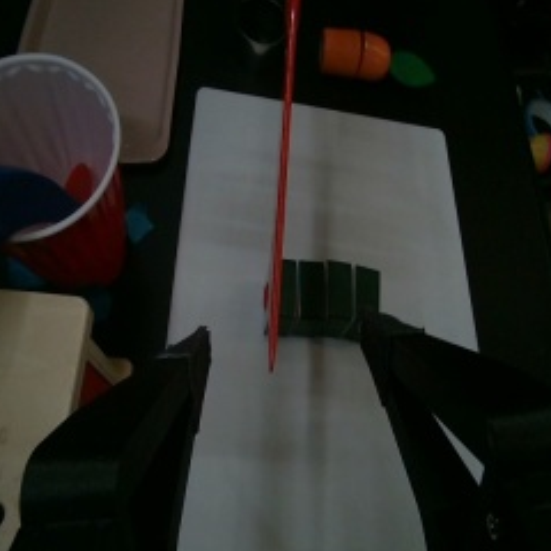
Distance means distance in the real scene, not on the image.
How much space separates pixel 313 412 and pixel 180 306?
13.2cm

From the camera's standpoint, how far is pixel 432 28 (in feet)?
1.586

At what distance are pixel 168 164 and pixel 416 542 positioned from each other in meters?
0.335

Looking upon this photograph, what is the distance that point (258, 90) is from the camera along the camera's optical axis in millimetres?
403

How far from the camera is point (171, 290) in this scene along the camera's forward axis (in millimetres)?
310

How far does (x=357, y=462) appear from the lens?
286 millimetres

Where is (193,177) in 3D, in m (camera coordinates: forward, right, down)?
(0.353, -0.081, -0.073)

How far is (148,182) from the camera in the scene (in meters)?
0.345

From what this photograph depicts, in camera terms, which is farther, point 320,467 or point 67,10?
point 67,10

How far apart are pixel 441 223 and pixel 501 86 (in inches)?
8.33

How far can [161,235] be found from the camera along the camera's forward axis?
0.328m

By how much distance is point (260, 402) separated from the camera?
0.960 feet

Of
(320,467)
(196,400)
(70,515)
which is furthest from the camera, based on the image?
(320,467)

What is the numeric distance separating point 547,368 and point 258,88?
1.199 feet

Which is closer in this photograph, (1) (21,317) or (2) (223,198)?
(1) (21,317)

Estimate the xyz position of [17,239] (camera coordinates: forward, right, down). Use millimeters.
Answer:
(216, -158, -16)

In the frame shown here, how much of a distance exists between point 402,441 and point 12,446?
184 millimetres

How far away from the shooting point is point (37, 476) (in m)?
0.070

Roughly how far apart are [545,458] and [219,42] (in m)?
0.444

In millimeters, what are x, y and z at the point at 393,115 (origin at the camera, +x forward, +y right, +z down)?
(414, 139, -141)

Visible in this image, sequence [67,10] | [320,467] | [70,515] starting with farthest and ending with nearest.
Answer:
[67,10]
[320,467]
[70,515]

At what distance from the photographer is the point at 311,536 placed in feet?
0.866

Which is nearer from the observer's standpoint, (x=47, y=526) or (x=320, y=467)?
(x=47, y=526)
